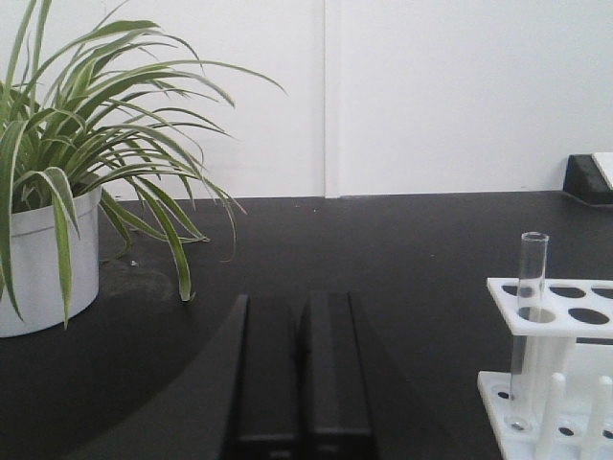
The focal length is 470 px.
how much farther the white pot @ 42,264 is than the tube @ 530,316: 0.13 m.
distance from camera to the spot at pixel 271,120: 0.83 m.
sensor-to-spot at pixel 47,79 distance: 0.80 m.
